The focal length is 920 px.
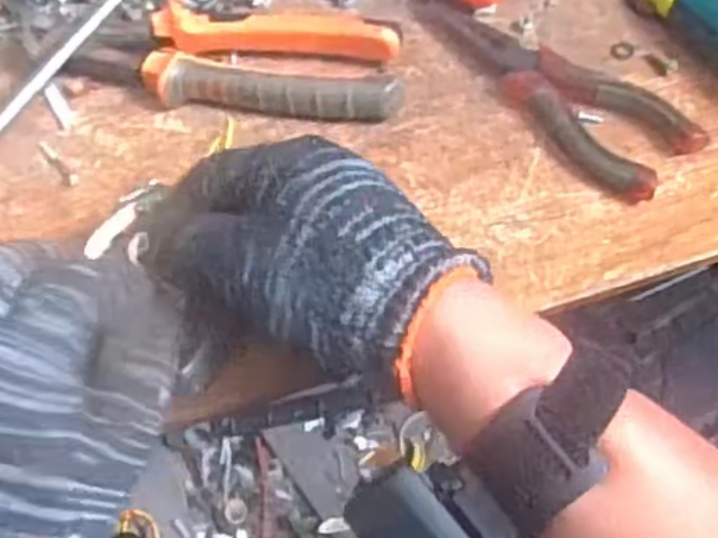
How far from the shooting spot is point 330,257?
0.311m

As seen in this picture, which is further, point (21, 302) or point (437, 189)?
point (437, 189)

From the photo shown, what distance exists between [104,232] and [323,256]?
0.130 m

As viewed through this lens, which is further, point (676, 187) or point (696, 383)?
point (696, 383)

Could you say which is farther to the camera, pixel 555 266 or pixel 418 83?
pixel 418 83

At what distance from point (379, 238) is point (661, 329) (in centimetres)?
95.1

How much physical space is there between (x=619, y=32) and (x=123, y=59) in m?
0.261

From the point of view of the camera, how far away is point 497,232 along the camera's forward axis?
440mm

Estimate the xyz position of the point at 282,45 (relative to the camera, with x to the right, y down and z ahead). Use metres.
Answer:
(-0.040, -0.117, 0.494)

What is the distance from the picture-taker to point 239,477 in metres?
1.150

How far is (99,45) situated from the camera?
19.38 inches

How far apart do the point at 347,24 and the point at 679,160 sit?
18.1cm

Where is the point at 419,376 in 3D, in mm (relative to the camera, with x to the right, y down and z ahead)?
(20, 36, 303)

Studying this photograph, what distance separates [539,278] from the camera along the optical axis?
1.391ft

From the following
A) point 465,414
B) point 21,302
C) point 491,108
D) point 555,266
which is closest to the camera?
point 465,414

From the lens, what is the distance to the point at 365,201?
32.4 cm

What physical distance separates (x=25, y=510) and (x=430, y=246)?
165mm

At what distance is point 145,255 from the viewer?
38.2 cm

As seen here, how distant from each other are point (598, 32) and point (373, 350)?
10.55 inches

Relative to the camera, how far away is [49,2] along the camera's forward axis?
52.5 cm

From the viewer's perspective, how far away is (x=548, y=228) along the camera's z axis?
436 millimetres

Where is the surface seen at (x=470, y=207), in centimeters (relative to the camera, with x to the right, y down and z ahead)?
(5.4, -3.0, 44.9)

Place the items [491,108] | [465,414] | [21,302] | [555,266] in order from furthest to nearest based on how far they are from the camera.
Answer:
[491,108] > [555,266] > [21,302] > [465,414]
